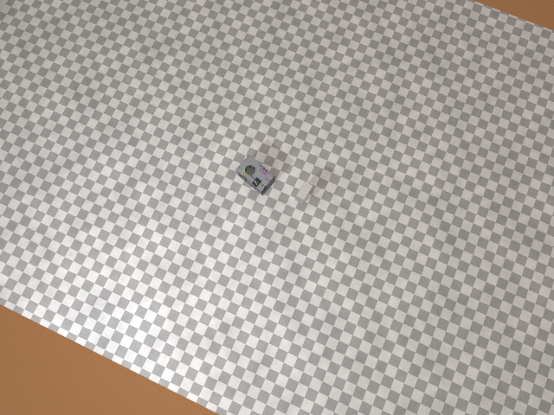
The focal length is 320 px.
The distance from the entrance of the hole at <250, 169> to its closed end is 2.4 centimetres.
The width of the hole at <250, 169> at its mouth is 2.3 centimetres.
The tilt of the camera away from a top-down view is 9 deg.
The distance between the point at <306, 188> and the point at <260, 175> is 10.6 centimetres.
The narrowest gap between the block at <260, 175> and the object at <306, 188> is 6.2 centimetres.
